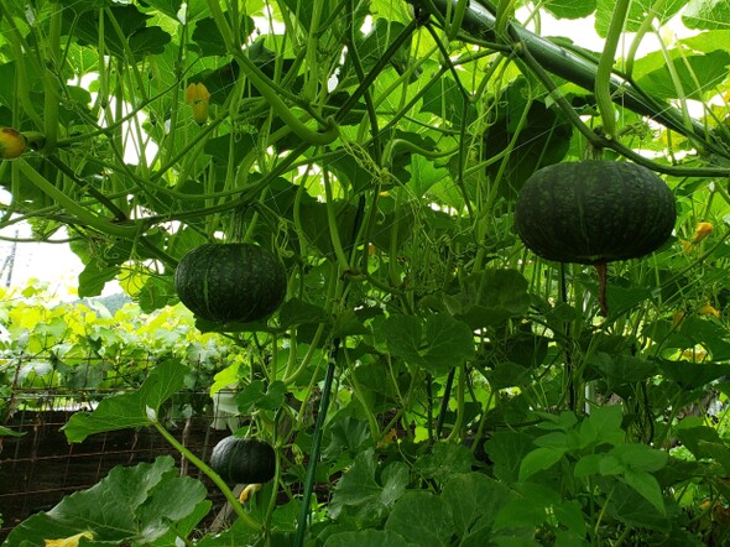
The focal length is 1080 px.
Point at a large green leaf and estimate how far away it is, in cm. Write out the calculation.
Pixel: (130, 404)
Endpoints: (68, 438), (187, 371)
Size in pixels = √((187 − 68)² + (438 − 371)²) = 137 px
Physical size ≈ 21.8 cm
Depth = focal length × physical size / size in pixels = 1080 × 21.8 / 137 = 171.9 cm
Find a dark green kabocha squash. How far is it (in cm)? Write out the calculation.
Pixel: (594, 212)
Endpoints: (515, 213), (676, 211)
Size in pixels = √((676 − 515)² + (213 − 211)²) = 161 px
Physical size ≈ 17.8 cm
Depth = focal length × physical size / size in pixels = 1080 × 17.8 / 161 = 119.4 cm
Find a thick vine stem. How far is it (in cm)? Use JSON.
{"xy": [619, 27], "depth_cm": 112.5}
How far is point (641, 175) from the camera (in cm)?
119.8
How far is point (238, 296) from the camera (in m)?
1.421
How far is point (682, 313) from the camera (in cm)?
203.0
